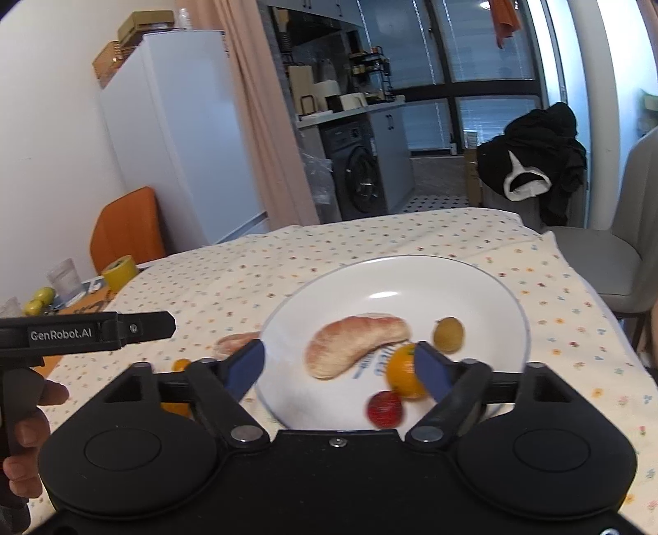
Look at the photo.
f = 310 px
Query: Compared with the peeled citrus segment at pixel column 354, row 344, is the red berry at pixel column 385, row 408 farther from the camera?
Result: No.
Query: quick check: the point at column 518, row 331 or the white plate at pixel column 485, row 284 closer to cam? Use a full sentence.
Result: Out of the point at column 518, row 331 and the white plate at pixel column 485, row 284, closest to the camera is the point at column 518, row 331.
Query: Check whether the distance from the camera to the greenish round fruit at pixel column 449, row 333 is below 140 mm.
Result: No.
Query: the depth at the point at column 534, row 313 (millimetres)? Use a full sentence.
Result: The point at column 534, row 313 has a depth from the camera of 234 mm.
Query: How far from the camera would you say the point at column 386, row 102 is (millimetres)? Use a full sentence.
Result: Relative to the camera, the point at column 386, row 102 sits at a depth of 2270 mm.
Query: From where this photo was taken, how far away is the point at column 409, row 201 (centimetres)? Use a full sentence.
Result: Seen from the camera, the point at column 409, row 201 lies at a depth of 259.7 cm.
